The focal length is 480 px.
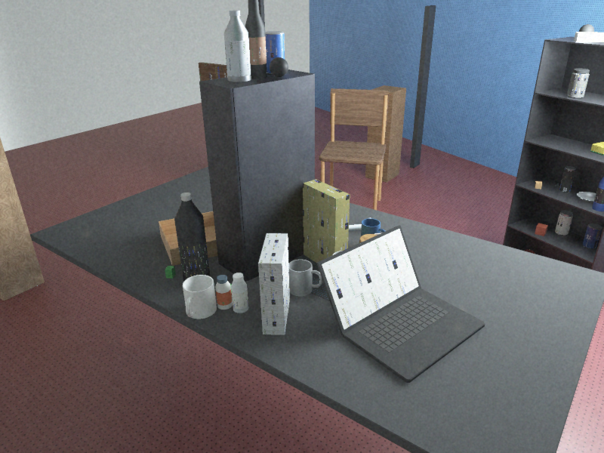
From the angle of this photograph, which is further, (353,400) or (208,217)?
(208,217)

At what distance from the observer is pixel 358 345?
128.1 centimetres

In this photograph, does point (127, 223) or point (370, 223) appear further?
point (127, 223)

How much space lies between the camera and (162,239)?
1.83 metres

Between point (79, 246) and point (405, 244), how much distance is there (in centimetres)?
120.4

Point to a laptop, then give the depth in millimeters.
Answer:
[392, 306], 1429 millimeters

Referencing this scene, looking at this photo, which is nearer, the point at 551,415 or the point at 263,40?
the point at 551,415

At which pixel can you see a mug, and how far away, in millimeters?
[199, 300], 1379 millimeters

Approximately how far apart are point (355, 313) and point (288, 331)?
0.651 feet

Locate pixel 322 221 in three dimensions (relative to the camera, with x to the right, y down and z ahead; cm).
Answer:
(6.8, -1.6, 157.8)

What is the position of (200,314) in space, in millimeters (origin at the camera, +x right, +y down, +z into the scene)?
(-298, 258, 1402)

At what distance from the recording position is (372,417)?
1.08 m

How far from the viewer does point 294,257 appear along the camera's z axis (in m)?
1.71

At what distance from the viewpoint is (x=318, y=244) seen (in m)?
1.64

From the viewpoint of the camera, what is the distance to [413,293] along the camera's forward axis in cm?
149.0

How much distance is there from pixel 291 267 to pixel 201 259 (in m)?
0.28

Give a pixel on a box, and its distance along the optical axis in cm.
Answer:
(274, 283), 126.1 cm

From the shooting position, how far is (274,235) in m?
1.37

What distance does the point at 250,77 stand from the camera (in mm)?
1406

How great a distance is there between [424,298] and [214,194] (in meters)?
0.74

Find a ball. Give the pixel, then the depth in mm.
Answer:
[278, 66], 1410 mm
